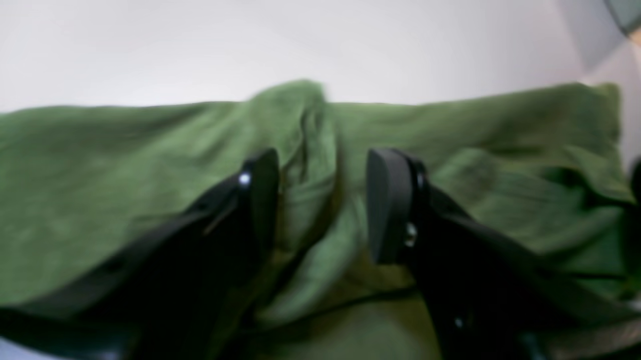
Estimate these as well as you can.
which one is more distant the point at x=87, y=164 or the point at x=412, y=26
The point at x=412, y=26.
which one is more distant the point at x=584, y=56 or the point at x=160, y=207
The point at x=584, y=56.
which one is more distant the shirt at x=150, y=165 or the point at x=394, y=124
The point at x=394, y=124.
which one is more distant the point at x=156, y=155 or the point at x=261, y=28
The point at x=261, y=28.
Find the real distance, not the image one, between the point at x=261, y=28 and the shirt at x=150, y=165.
4.5 inches.
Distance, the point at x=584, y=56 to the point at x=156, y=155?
14.4 inches.
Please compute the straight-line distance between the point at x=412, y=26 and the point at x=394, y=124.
4.2 inches.
